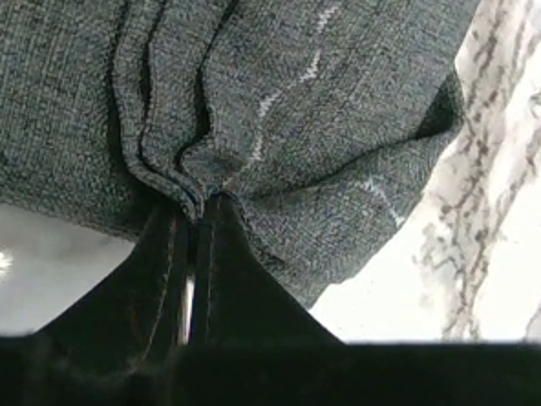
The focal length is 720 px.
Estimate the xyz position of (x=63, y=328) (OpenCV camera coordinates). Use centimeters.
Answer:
(-2.4, 1.4, 8.3)

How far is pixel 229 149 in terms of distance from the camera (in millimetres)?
147

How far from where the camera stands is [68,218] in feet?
0.480

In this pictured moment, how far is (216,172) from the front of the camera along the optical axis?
15.0 cm

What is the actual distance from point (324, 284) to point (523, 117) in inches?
2.95

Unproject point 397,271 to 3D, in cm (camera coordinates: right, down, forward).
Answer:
(3.4, 1.8, 20.0)

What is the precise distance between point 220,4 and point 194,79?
0.016 metres

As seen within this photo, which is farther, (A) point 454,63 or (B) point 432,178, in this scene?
(B) point 432,178

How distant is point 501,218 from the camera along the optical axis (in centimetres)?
20.8

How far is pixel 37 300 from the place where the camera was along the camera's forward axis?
6.20 inches

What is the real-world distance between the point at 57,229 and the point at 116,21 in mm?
47

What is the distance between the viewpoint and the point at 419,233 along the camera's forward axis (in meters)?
0.197

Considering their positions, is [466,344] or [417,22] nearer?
[466,344]

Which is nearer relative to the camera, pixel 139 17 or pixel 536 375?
pixel 536 375

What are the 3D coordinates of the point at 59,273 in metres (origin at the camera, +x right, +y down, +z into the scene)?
(-0.046, 0.015, 0.157)

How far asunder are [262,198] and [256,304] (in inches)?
2.64

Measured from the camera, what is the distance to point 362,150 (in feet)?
0.538

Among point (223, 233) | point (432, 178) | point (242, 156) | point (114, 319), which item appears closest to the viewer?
point (114, 319)

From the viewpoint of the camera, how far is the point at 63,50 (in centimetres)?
13.4

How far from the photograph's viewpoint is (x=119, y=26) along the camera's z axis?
137 mm

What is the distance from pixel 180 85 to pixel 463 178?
0.294 feet

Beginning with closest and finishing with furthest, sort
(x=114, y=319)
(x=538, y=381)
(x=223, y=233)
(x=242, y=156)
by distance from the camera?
(x=538, y=381) → (x=114, y=319) → (x=223, y=233) → (x=242, y=156)
